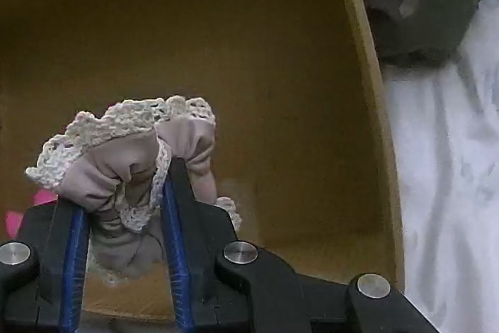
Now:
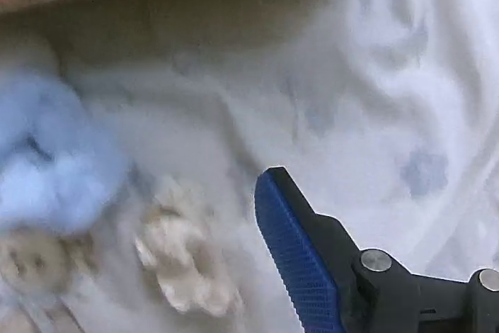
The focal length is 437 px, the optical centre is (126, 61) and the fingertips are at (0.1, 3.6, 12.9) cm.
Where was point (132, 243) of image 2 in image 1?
out of view
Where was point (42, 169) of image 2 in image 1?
out of view
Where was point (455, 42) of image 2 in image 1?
[469, 318]
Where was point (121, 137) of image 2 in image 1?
out of view
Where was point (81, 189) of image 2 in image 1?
out of view
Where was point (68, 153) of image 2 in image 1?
out of view
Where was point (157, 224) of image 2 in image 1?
out of view
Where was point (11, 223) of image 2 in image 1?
out of view
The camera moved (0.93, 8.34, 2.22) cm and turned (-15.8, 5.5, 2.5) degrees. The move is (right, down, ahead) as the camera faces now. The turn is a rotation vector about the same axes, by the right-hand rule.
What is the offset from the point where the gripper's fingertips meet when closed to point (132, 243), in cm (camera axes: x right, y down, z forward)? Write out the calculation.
In image 1: out of view, so can't triangulate
Estimated depth ≈ 21.1 cm
Right of the camera ≈ 0.3 cm
Down from the camera ≈ 9.4 cm
From the fingertips = (right, down, depth) − fingertips = (0.3, 9.4, 21.1) − (0.1, 3.6, 12.9) = (0.2, 5.8, 8.2) cm
Is that point where the fingertips would close? no
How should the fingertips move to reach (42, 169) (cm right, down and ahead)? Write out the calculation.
In image 1: out of view, so can't triangulate
Estimated depth ≈ 20.3 cm
Right of the camera ≈ -4.0 cm
Down from the camera ≈ 5.2 cm
From the fingertips = (right, down, depth) − fingertips = (-4.0, 5.2, 20.3) − (0.1, 3.6, 12.9) = (-4.1, 1.6, 7.4) cm
Is that point where the fingertips would close? no
